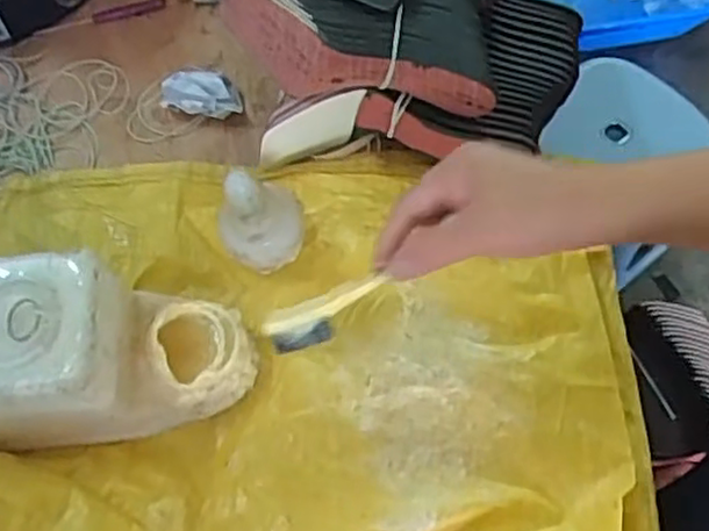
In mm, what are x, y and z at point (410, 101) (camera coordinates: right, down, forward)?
(46, -134, 646)

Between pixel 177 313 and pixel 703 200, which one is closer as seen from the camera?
pixel 703 200

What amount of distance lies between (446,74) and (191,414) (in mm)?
324

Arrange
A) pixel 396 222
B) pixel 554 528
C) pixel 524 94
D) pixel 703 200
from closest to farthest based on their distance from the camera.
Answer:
pixel 703 200
pixel 396 222
pixel 554 528
pixel 524 94

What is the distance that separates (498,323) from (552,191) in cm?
21.7

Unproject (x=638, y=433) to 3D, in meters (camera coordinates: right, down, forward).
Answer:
(0.211, 0.125, 0.588)

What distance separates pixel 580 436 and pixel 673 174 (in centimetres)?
23.2

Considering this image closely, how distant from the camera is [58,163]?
721 mm

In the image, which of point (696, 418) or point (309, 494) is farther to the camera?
point (696, 418)

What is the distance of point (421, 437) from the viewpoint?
0.58 metres

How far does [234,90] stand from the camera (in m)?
0.73

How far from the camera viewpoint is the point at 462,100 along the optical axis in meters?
0.63

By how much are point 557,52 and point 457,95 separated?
0.13 m

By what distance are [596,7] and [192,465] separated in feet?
4.89

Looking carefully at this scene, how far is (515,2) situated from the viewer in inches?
26.90

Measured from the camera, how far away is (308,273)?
2.124 ft

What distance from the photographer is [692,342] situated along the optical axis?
1.27 metres

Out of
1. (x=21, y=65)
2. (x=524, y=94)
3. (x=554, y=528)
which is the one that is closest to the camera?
(x=554, y=528)

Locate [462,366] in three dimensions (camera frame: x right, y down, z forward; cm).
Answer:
(8.0, 7.6, 59.0)

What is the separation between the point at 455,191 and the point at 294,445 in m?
0.24

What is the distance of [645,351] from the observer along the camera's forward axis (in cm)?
127.0

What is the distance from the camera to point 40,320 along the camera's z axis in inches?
20.26

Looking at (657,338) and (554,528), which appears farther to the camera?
(657,338)
